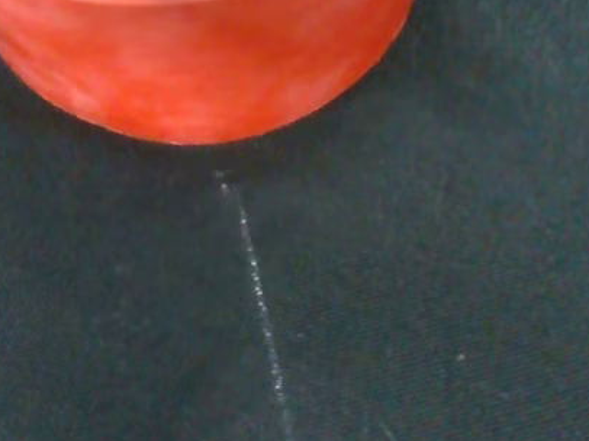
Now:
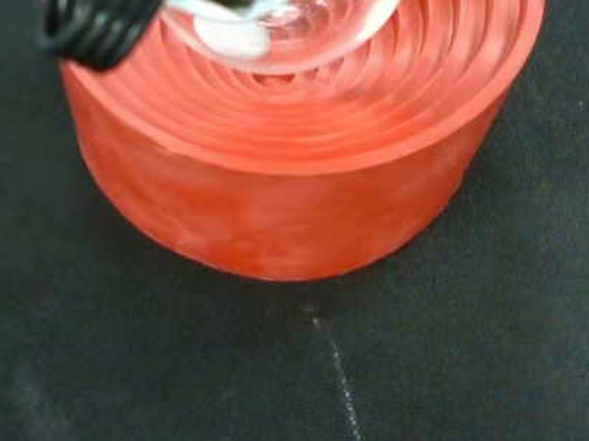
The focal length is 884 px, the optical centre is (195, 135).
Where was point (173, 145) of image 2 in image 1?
out of view
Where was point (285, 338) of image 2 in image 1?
[190, 206]
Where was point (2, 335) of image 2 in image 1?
out of view
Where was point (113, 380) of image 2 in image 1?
out of view
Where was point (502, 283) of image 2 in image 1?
[440, 140]
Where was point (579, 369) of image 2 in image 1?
[522, 232]
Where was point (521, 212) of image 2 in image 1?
[467, 60]
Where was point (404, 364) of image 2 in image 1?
[321, 231]
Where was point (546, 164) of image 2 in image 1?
[500, 5]
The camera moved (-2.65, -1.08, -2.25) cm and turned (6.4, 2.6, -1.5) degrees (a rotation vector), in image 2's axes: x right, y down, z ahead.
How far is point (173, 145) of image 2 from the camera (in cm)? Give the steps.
In image 1: out of view, so can't triangulate
Depth by eye ≈ 14.6 cm
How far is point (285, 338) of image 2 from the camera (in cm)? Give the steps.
In image 1: (190, 206)
Lens distortion: small
Corrected for the turn = (190, 206) rotated by (-6.4, -2.6, 1.5) degrees = (146, 306)
Parallax in x = 146 - 285 = -139 px
Pixels from centre = 146 - 195 = -49 px
Depth = (focal length × move right - pixels from centre × move ahead) / parallax = (884 × (-2.65) - (-49) × (-2.25)) / (-139) = (-2342.6 - 110.25) / (-139) = -2452.85 / (-139) = 17.6 cm
